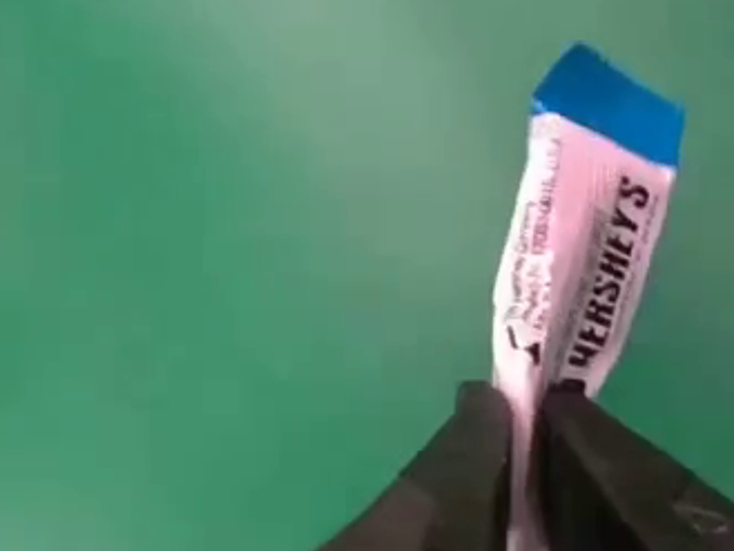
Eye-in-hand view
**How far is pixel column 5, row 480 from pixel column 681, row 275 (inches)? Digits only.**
6.1

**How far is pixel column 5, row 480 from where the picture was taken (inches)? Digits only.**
6.8

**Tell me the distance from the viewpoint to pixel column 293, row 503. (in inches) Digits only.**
6.1

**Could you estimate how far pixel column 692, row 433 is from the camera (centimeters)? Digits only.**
13.8

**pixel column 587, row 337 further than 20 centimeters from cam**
no

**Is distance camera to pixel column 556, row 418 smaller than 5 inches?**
yes

